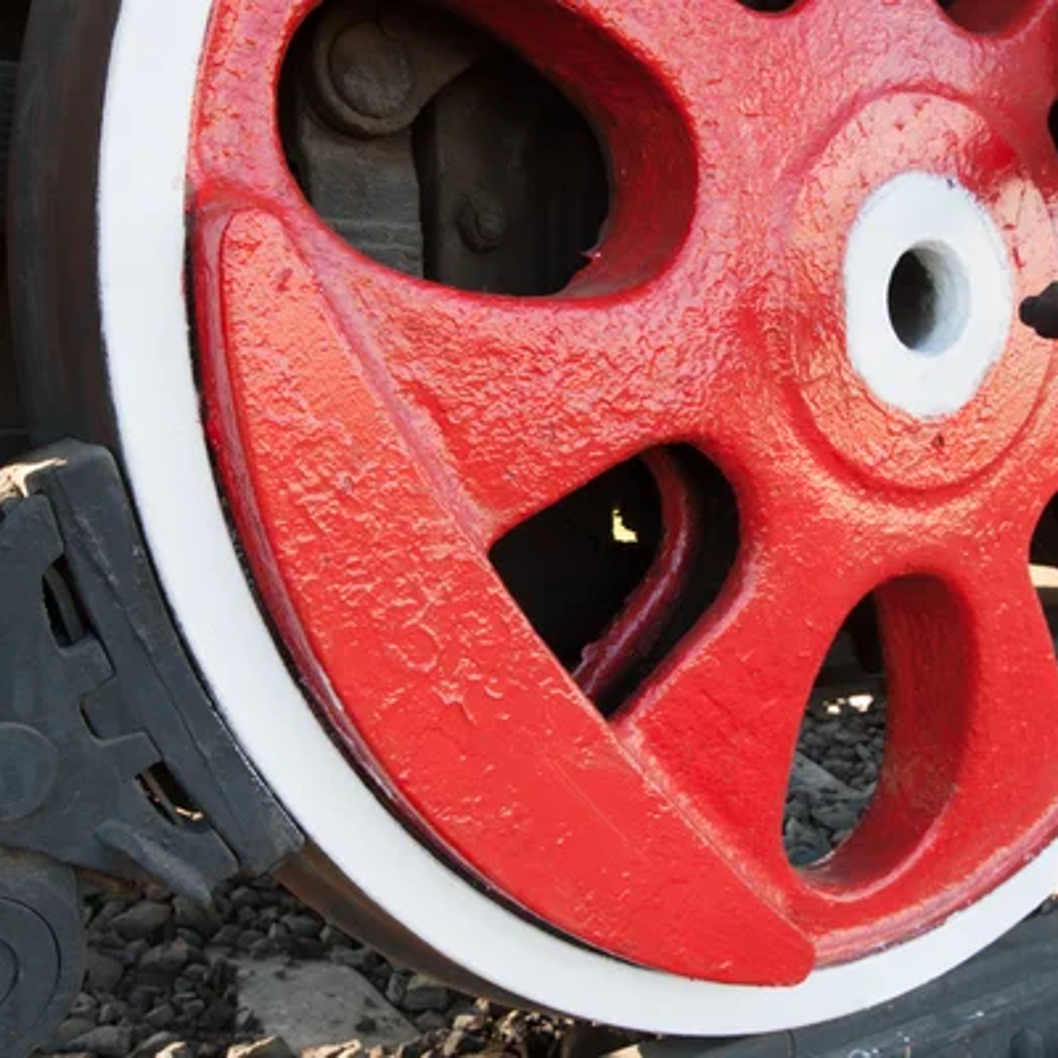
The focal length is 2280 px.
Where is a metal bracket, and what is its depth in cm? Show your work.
Pixel: (88, 702)
Endpoints: (3, 474), (189, 897)
Span in pixels = √((189 − 3)² + (897 − 474)²) = 462 px
Actual span ≈ 32.2 cm
Distance from the camera = focal length × actual span ÷ span in pixels = 2280 × 32.2 ÷ 462 = 158.9 cm
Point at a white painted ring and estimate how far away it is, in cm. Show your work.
Pixel: (942, 300)
Endpoints: (924, 173), (929, 419)
Span in pixels = √((929 − 924)² + (419 − 173)²) = 246 px
Actual span ≈ 23.0 cm
Distance from the camera = focal length × actual span ÷ span in pixels = 2280 × 23.0 ÷ 246 = 213.2 cm
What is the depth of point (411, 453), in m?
1.731
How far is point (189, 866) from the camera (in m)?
1.632
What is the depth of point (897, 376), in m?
2.081
